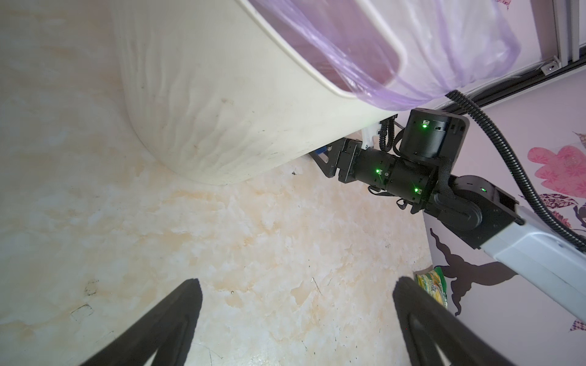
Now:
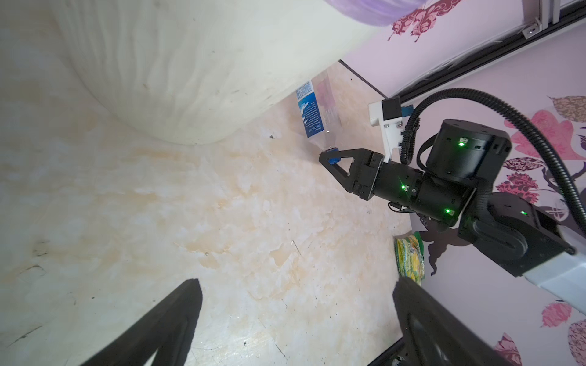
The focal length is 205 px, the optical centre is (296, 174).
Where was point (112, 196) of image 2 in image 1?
[152, 236]
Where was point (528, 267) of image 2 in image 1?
moved
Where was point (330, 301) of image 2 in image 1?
[350, 343]
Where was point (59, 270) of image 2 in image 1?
[104, 309]
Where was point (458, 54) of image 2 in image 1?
[474, 88]
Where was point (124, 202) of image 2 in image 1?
[162, 242]
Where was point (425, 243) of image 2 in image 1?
[447, 280]
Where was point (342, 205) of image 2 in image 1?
[360, 240]
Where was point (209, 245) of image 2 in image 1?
[234, 284]
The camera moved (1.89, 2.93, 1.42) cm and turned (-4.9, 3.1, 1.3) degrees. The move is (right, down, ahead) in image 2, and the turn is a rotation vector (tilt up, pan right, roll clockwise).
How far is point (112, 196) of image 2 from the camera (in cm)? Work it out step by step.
In image 1: (152, 236)
Lens distortion: small
Without the rotation = (152, 236) rotated by (4.9, -3.1, -1.3) degrees = (140, 223)
Shift in x = 140 - 112 = 28 px
Pixels from centre = 140 - 296 = -156 px
Depth = (focal length * move right - pixels from centre * move ahead) / shift = (205 * 1.89 - (-156) * 1.42) / 28 = (387.45 - (-221.52)) / 28 = 608.97 / 28 = 21.7 cm
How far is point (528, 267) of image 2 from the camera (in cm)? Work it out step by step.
In image 1: it moved, so can't triangulate
Depth by eye ≈ 22.4 cm
